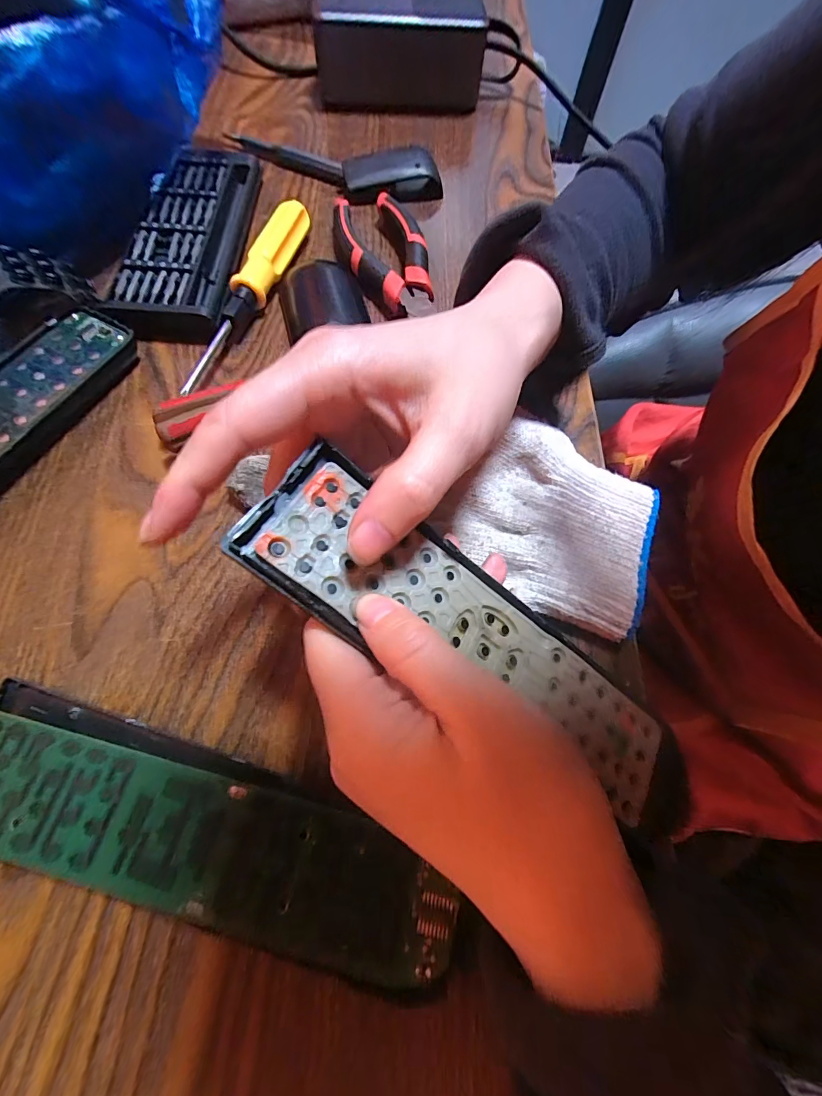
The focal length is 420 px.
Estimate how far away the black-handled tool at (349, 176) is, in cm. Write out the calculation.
Edge pixels: (227, 139), (428, 151)
True size parallel to the image plane ≈ 14.5 cm
Size in the image = √((428 − 227)² + (151 − 139)²) = 201 px
Distance from the camera = focal length × true size ÷ size in the image = 420 × 14.5 ÷ 201 = 30.3 cm
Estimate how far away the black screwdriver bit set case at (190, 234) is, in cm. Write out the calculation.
Edge pixels: (236, 151), (148, 341)
True size parallel to the image plane ≈ 12.7 cm
Size in the image = √((236 − 148)² + (341 − 151)²) = 209 px
Distance from the camera = focal length × true size ÷ size in the image = 420 × 12.7 ÷ 209 = 25.5 cm
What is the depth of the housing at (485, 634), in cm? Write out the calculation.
Edge pixels: (268, 497), (685, 810)
True size parallel to the image plane ≈ 18.5 cm
Size in the image = √((685 − 268)² + (810 − 497)²) = 521 px
Distance from the camera = focal length × true size ÷ size in the image = 420 × 18.5 ÷ 521 = 14.9 cm
